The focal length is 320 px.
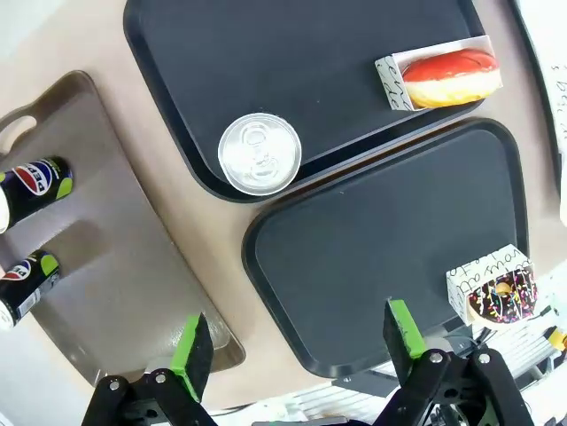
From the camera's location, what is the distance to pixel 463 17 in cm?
25.5

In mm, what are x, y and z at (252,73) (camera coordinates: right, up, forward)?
(-29, 135, 281)

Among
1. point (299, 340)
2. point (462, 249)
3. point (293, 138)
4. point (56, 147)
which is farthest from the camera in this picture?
point (299, 340)

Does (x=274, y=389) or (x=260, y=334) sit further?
(x=274, y=389)

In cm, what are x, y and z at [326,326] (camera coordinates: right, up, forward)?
(5.4, -13.5, 38.2)

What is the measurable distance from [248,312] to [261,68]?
272mm

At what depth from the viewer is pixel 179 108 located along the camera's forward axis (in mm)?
291

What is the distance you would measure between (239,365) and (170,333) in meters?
0.099

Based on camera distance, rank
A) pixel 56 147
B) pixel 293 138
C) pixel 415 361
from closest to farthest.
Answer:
pixel 415 361
pixel 293 138
pixel 56 147

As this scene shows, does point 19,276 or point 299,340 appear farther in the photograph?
point 299,340

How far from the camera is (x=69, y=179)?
30.0cm

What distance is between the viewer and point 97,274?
0.352 m

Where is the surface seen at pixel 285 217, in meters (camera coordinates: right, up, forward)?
(0.002, -0.001, 0.332)

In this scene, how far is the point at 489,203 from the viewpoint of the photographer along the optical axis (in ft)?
1.085

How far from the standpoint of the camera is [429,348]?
0.100 m

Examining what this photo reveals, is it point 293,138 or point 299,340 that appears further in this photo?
point 299,340

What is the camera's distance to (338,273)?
1.170 feet

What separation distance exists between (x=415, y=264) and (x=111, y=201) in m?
0.356

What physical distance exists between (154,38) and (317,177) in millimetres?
216

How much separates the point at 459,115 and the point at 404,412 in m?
0.316

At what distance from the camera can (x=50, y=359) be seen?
41.5 cm

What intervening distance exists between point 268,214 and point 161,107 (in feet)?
0.498

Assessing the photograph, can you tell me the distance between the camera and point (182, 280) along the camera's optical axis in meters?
0.355
